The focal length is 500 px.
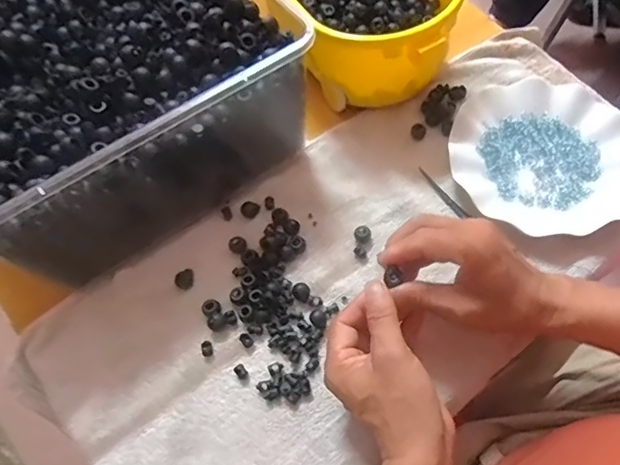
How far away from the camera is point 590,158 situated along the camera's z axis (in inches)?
18.85

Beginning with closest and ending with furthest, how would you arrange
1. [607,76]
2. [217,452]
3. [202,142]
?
[217,452]
[202,142]
[607,76]

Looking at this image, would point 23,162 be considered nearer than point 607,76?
Yes

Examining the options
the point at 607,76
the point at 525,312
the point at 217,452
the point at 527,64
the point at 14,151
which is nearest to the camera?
the point at 525,312

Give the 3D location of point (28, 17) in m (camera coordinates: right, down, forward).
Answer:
(-0.230, -0.176, 0.502)

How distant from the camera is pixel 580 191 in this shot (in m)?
0.46

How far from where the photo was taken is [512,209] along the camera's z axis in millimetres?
458

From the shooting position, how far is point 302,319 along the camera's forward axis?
1.438 feet

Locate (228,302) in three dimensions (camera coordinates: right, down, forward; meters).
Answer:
(-0.068, 0.064, 0.455)

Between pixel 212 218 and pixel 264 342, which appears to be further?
pixel 212 218

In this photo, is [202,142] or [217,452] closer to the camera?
[217,452]

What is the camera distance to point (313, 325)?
0.43m

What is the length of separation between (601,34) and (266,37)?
3.515ft

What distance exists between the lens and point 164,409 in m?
0.42

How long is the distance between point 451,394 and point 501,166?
23.3cm

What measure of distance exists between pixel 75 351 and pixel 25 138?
0.565ft

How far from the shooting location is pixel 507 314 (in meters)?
0.34

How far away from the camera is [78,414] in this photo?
42.5 centimetres

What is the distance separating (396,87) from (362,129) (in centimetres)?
5.6

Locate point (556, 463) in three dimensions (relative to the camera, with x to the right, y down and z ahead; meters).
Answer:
(0.162, 0.153, 0.296)

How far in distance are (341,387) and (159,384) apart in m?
0.17

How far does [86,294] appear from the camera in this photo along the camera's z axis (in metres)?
0.48

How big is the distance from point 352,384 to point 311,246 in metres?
0.17
